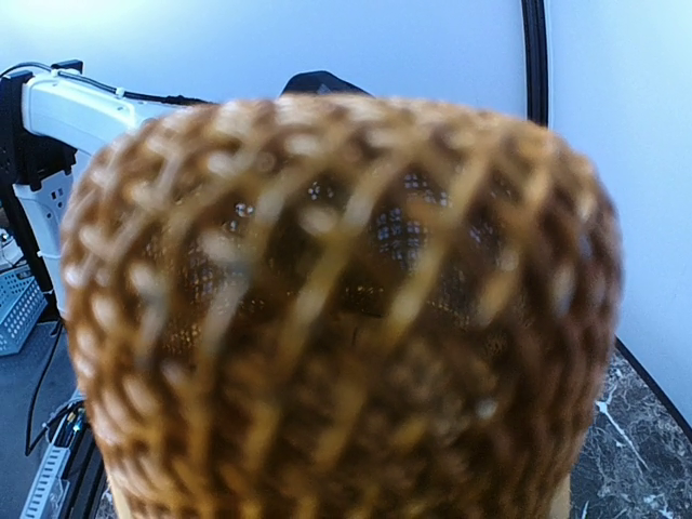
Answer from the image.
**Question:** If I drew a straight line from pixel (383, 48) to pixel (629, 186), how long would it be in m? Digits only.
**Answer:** 0.418

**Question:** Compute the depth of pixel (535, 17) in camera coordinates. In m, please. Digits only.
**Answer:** 0.468

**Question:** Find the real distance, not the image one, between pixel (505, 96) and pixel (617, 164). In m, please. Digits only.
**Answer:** 0.239

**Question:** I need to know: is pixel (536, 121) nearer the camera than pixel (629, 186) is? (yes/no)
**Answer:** No.

